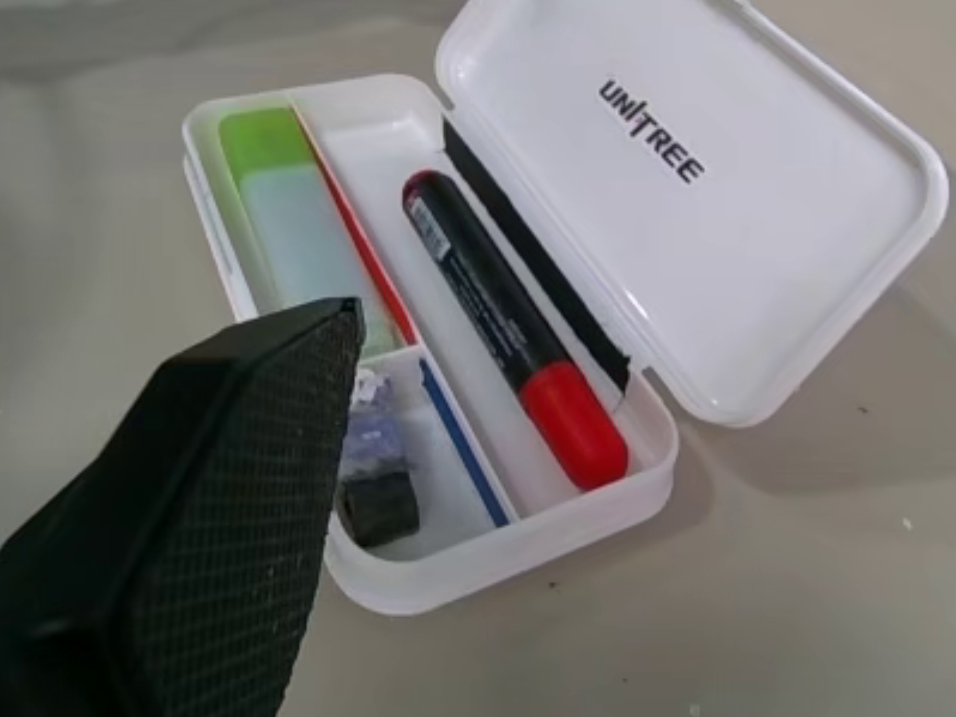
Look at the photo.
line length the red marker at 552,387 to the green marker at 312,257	90 mm.
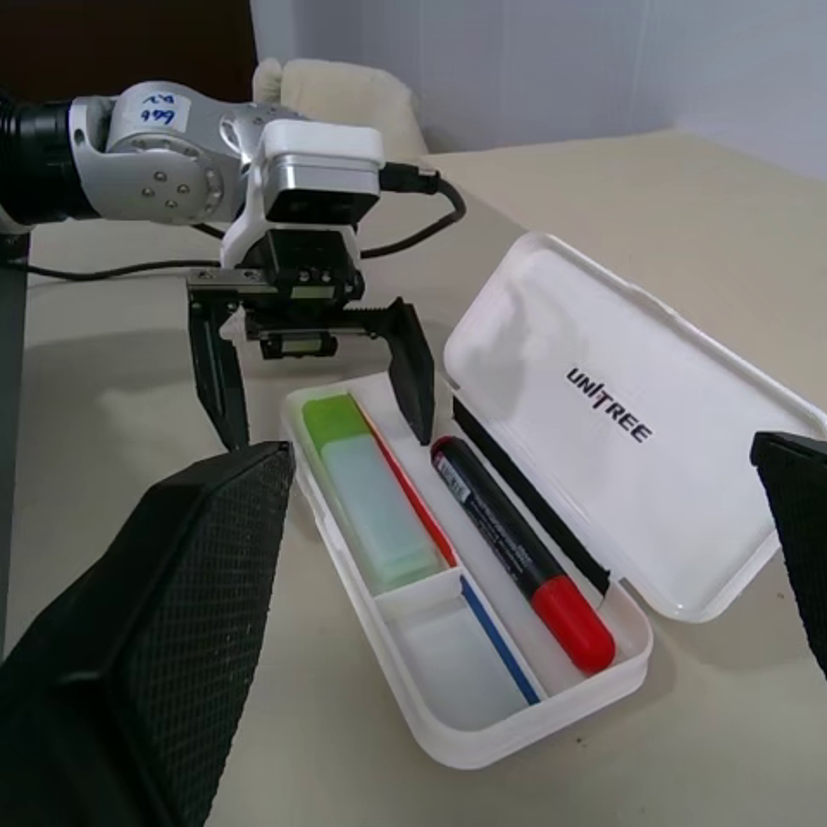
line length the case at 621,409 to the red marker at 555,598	88 mm.
